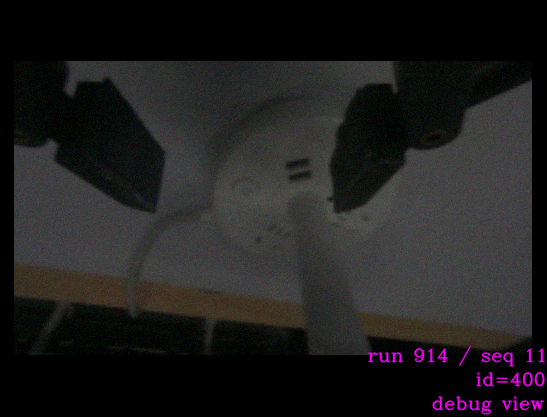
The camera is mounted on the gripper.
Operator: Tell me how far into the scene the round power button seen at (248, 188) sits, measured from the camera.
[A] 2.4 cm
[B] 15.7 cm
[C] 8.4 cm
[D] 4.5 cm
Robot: B
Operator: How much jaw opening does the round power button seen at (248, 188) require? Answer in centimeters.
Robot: 1.7 cm
